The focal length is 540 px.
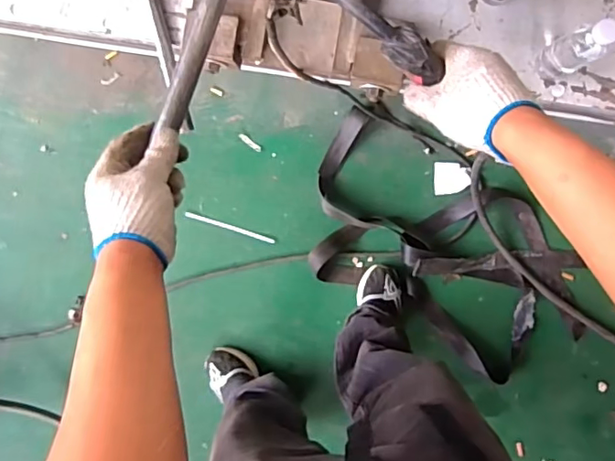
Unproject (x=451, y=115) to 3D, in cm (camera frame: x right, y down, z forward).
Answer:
(12.9, -10.3, 46.4)

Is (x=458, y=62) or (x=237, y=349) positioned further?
(x=237, y=349)

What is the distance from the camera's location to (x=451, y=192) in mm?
1333

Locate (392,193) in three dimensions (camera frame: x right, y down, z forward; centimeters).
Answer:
(22.4, -10.2, 139.1)

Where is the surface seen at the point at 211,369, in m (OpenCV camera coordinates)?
(-0.219, 0.320, 1.393)

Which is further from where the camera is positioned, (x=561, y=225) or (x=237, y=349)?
(x=237, y=349)

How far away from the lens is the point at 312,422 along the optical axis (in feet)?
4.53

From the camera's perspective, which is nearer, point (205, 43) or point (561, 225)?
point (561, 225)

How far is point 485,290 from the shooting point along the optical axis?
4.486 ft

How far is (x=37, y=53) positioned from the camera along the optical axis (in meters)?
1.43

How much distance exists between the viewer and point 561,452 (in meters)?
1.40

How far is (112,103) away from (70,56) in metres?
0.19

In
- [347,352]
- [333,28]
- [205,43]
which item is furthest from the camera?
[347,352]

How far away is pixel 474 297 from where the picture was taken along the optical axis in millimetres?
1375

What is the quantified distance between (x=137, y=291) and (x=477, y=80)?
1.098 ft

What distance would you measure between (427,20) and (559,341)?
0.93m

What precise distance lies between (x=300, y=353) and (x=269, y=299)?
153 millimetres

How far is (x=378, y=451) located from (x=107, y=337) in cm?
40.5

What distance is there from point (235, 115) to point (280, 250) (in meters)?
0.36

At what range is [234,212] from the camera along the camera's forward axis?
1.40 metres

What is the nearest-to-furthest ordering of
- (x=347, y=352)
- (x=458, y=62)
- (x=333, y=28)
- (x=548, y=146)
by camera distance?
1. (x=548, y=146)
2. (x=458, y=62)
3. (x=333, y=28)
4. (x=347, y=352)

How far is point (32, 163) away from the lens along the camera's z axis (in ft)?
4.65

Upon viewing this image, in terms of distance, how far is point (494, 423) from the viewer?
1380 millimetres
